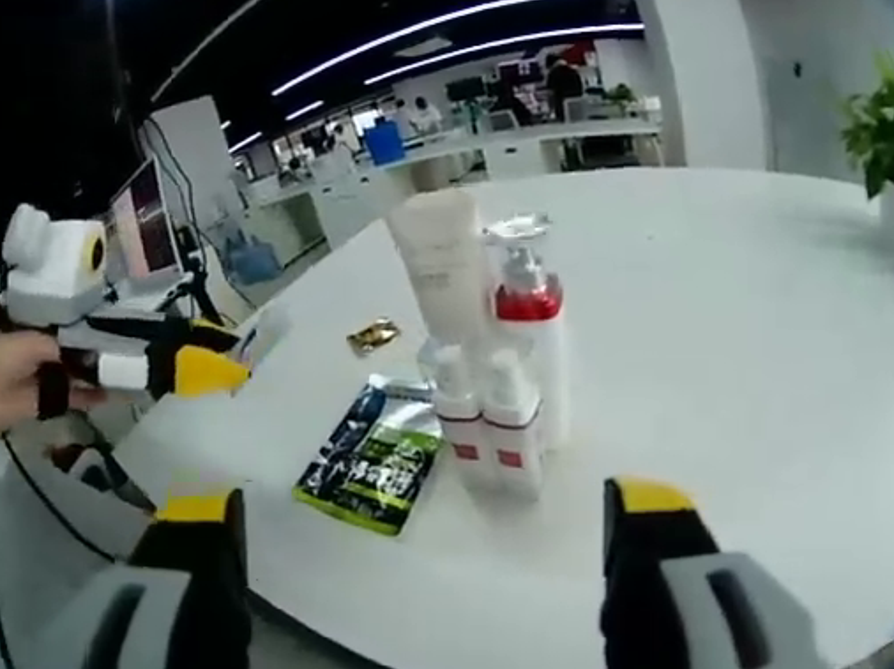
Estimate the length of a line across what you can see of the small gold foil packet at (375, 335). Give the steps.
Physical size ~ 6.7 cm
Opposite edges: (350, 348), (396, 325)
Apparent size = sqrt((396 - 350)**2 + (348 - 325)**2) = 51 px
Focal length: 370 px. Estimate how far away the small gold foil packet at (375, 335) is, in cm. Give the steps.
Depth = focal length * physical size / apparent size = 370 * 6.7 / 51 = 48.6 cm
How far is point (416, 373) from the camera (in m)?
0.387
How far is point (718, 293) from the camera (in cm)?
33.6
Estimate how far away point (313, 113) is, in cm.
496.3
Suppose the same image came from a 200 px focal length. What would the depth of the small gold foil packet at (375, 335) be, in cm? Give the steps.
Depth = focal length * physical size / apparent size = 200 * 6.7 / 51 = 26.3 cm
